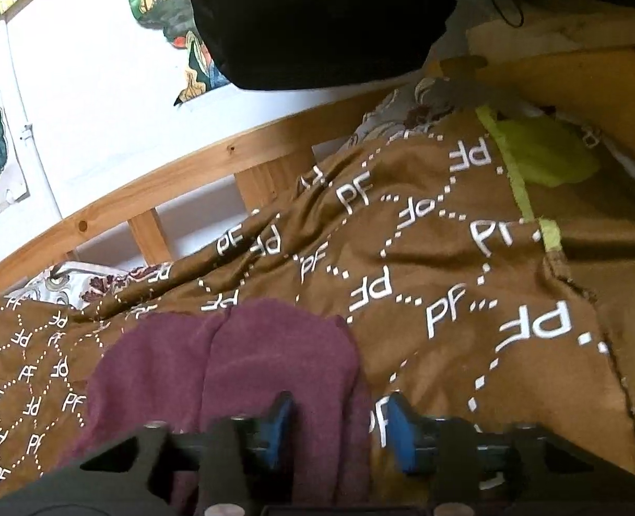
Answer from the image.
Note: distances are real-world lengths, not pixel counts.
What distance is there between the spot at (188, 97) and the spot at (380, 390)? Roughly is fine.
Roughly 562 mm in a straight line.
The spot at (386, 94) vs the spot at (358, 72): how much deeper into the scene is the first? Roughly is fine.
About 198 mm.
closer one? the spot at (372, 282) / the spot at (143, 251)
the spot at (372, 282)
